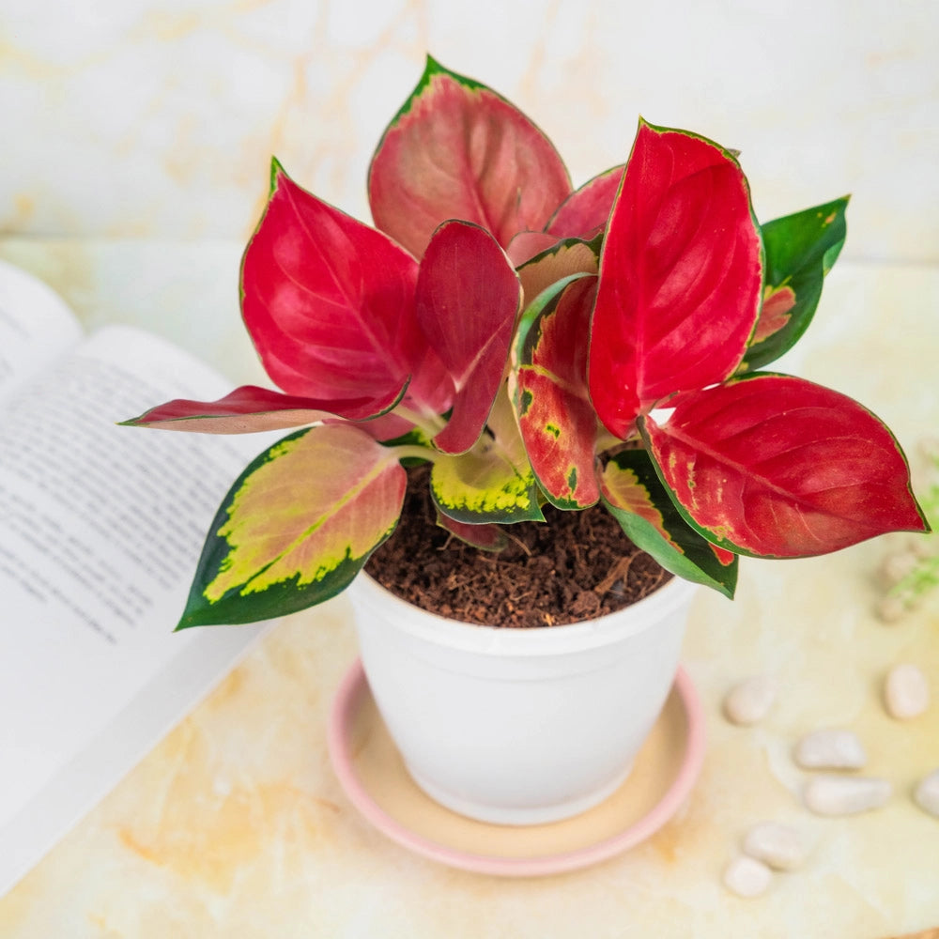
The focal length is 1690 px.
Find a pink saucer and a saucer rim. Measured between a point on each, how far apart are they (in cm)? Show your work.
Pink saucer: at (515, 844), depth ≈ 64.9 cm
Saucer rim: at (499, 861), depth ≈ 62.0 cm
Gap across the image ≈ 0.7 cm
Depth gap = 64.9 − 62.0 = 2.9 cm
Total distance = √(gap across the image² + depth gap²) = √(0.7² + 2.9²) = 3.0 cm
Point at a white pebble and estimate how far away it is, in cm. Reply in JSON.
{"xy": [845, 794], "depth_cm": 66.3}
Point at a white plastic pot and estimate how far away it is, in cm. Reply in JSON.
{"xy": [518, 700], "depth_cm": 57.2}
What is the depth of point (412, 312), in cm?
54.8
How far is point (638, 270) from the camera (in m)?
0.496
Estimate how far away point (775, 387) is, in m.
0.518
